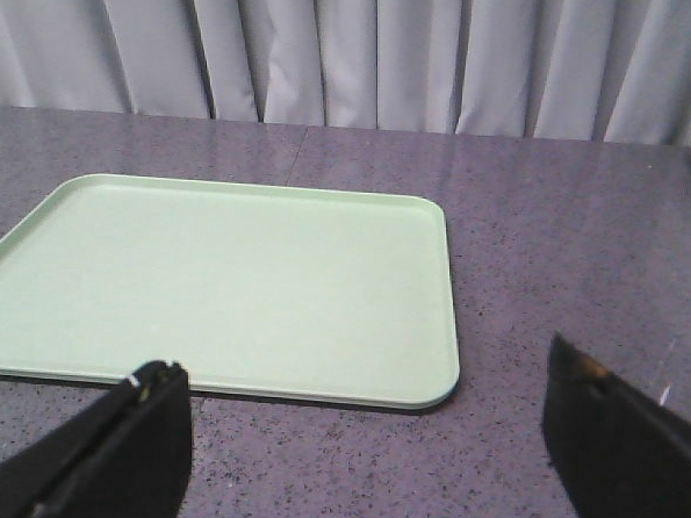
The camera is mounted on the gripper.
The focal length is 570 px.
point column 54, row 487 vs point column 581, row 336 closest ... point column 54, row 487
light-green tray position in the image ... column 223, row 283
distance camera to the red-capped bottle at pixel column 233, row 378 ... no red-capped bottle in view
